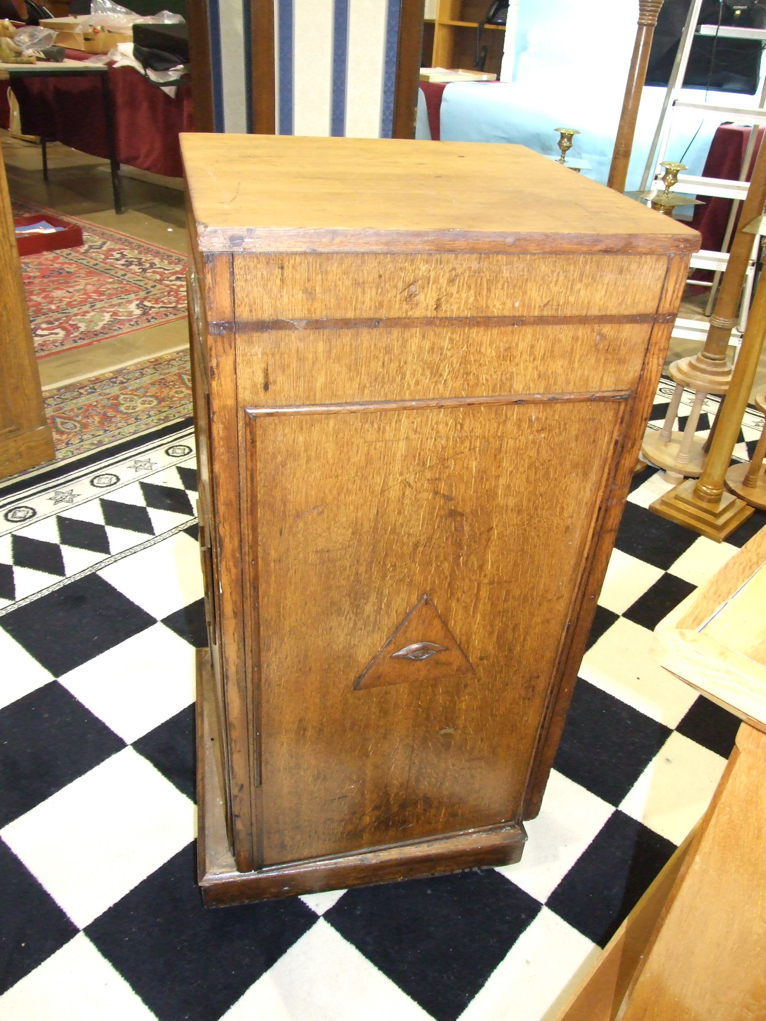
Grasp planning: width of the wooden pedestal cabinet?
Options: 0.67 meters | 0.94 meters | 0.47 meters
0.47 meters
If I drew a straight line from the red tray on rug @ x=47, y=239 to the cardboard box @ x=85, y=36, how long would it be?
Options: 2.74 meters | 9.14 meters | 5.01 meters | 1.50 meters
1.50 meters
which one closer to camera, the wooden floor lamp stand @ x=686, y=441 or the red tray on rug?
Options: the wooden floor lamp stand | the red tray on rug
the wooden floor lamp stand
